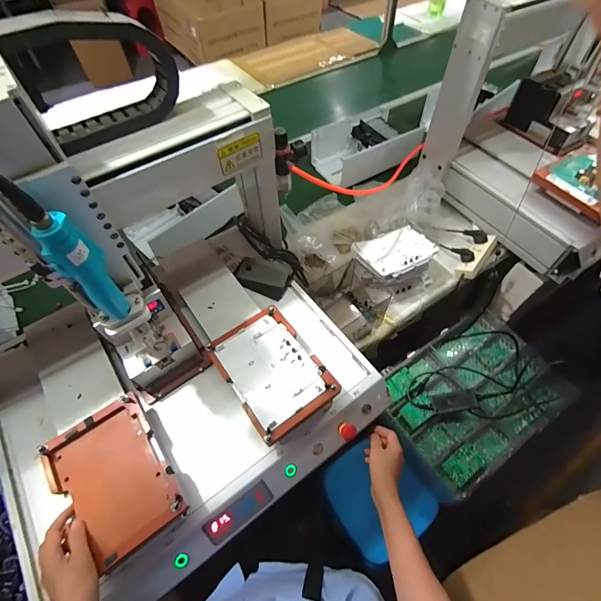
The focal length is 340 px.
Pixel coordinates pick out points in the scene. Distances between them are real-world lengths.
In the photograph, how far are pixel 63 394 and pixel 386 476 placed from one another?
60.3 cm

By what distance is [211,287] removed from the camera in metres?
0.760

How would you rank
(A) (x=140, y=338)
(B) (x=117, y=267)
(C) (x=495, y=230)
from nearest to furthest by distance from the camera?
1. (B) (x=117, y=267)
2. (A) (x=140, y=338)
3. (C) (x=495, y=230)

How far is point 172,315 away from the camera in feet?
2.169

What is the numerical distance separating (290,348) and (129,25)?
53.7cm

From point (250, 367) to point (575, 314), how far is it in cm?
85.5

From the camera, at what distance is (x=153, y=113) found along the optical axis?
52.8 centimetres

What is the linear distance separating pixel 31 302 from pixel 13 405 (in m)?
0.459

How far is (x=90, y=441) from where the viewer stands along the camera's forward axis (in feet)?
1.847

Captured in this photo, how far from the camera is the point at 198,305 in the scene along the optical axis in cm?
73.8

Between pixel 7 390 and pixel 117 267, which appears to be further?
pixel 7 390

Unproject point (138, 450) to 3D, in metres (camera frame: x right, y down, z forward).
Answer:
(-0.262, 0.243, 0.553)

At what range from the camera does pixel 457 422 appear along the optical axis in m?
0.935

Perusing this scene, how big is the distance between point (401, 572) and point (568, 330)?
30.53 inches

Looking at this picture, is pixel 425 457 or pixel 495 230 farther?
pixel 495 230

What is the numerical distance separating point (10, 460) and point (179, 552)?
13.50 inches

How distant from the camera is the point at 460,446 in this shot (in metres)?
0.907

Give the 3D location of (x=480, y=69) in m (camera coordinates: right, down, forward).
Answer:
(0.420, -0.541, 0.799)

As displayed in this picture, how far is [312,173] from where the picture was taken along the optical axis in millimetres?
1264

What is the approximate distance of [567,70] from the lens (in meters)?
0.913

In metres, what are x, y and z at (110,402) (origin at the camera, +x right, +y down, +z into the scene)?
(-0.336, 0.181, 0.604)

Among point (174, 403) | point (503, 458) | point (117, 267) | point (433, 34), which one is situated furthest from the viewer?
point (433, 34)
